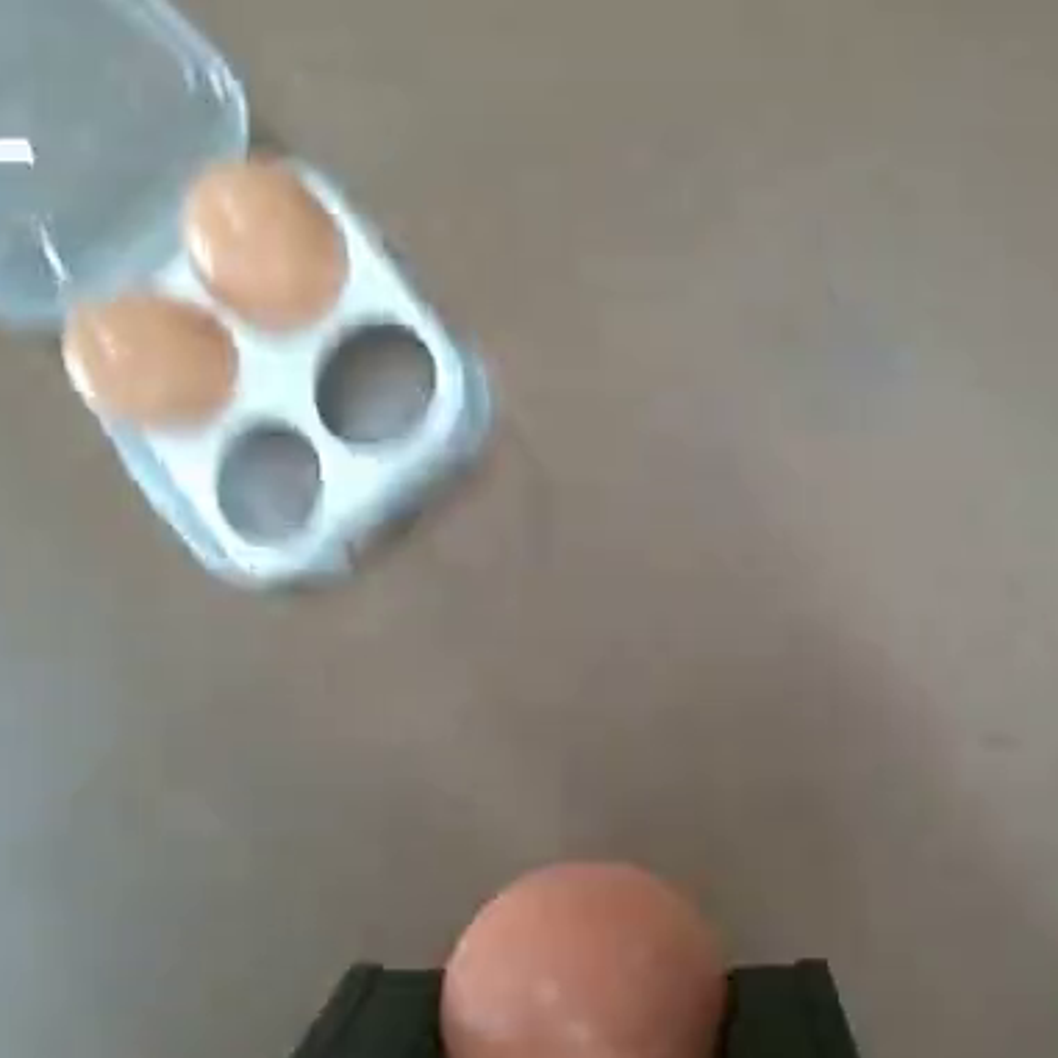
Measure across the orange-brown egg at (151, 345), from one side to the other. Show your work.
Physical size ≈ 3.9 cm
Edges: (151, 295), (151, 426)
Apparent size = 426 - 295 = 131 px
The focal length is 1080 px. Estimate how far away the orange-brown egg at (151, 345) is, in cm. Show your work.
Depth = focal length × physical size / apparent size = 1080 × 3.9 / 131 = 32.2 cm
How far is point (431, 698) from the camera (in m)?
0.355
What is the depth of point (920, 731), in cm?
32.7
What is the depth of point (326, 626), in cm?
36.1
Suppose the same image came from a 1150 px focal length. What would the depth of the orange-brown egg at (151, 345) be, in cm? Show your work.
Depth = focal length × physical size / apparent size = 1150 × 3.9 / 131 = 34.2 cm
